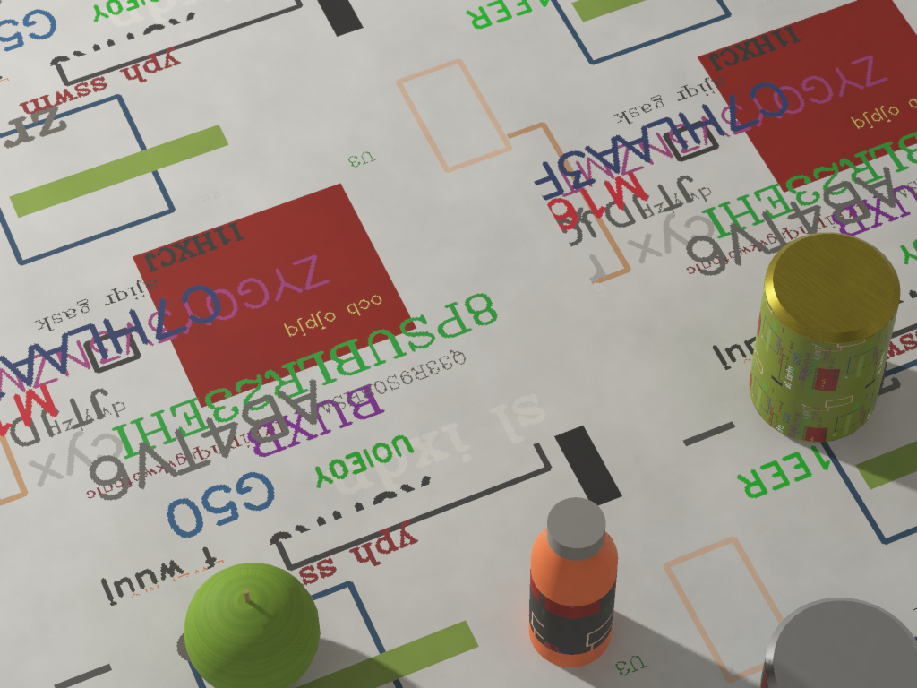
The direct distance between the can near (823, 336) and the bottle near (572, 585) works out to 0.2 m.
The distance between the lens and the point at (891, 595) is 1.4 m.
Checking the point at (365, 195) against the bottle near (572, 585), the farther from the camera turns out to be the point at (365, 195).
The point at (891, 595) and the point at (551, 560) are 0.2 m apart.
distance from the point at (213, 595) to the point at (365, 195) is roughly 0.3 m
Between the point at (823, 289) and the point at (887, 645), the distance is 0.2 m.
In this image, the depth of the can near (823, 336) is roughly 1.4 m.
